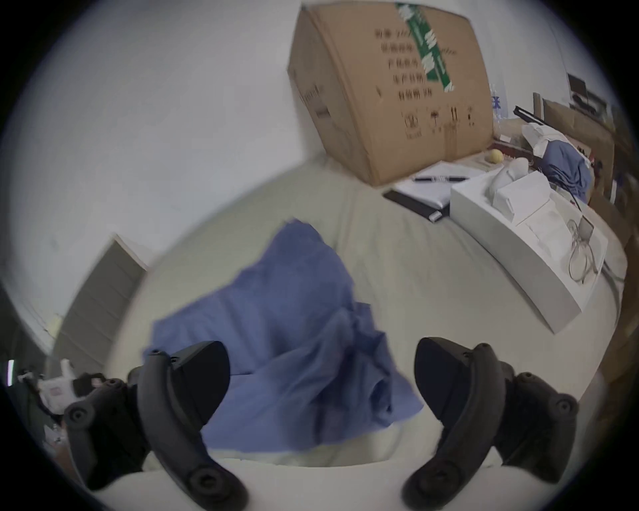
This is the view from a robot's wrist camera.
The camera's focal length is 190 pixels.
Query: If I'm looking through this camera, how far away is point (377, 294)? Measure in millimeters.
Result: 258 mm
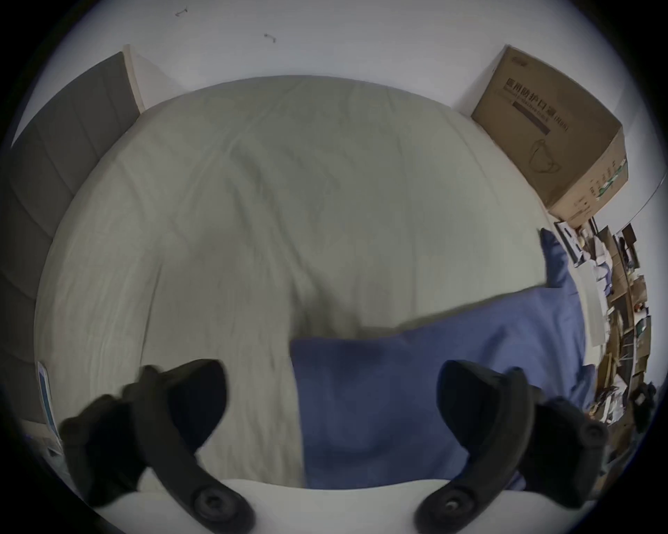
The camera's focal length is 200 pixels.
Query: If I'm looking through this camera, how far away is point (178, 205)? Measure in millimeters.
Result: 184 mm
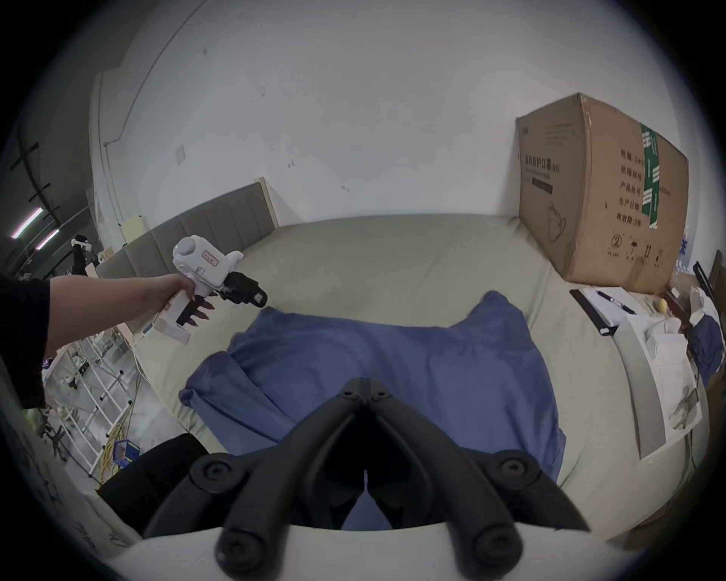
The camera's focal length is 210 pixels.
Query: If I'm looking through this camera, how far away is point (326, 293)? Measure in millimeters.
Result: 553 mm
